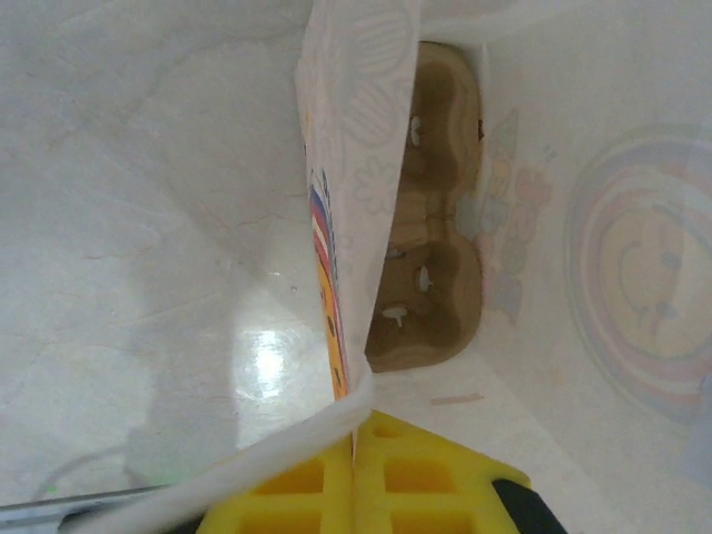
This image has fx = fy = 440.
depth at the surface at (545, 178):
18.1 cm
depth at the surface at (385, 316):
22.0 cm
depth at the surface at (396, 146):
6.8 cm
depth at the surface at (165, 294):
33.1 cm
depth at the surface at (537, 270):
19.0 cm
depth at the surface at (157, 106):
29.0 cm
